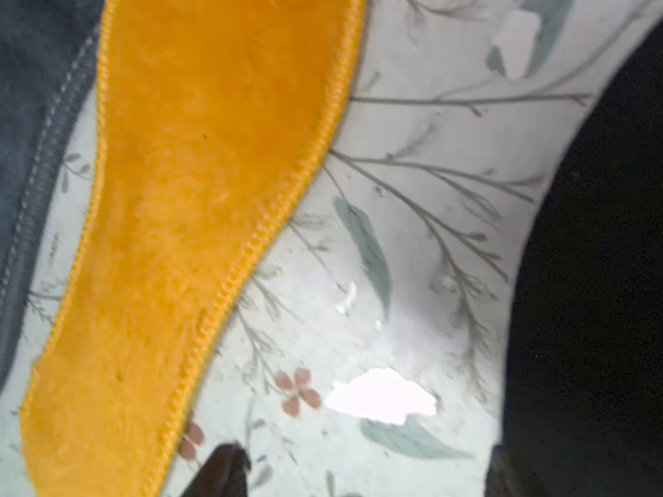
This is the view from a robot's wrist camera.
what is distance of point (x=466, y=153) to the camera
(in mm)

Around 131mm.

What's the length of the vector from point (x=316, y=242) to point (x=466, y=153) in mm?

My estimate is 50mm.

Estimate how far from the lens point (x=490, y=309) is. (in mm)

Somewhere near 136mm.

